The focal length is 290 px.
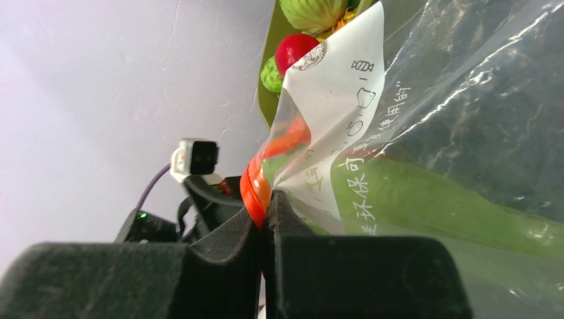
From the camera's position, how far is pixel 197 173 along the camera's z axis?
33.6 centimetres

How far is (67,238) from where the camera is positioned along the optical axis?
595 mm

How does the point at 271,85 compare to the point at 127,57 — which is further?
the point at 127,57

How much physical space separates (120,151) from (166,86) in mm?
165

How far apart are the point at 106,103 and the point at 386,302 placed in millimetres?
662

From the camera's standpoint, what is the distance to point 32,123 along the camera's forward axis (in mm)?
533

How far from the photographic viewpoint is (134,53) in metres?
0.569

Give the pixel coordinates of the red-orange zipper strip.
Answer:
[256,187]

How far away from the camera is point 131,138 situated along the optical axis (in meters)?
0.598

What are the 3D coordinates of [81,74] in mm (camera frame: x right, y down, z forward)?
(-383, -168, 544)

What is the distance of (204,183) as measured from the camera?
29.7 cm

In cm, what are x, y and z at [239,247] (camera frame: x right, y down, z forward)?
(-1.2, 2.3, 7.7)

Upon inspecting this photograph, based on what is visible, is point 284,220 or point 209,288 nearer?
point 209,288

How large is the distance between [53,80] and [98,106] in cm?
8.2

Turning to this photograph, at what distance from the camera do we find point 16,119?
0.524 meters

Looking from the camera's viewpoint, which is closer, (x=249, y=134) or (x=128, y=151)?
(x=128, y=151)

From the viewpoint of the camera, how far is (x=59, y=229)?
1.922 ft

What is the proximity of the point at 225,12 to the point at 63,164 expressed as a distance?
0.454m
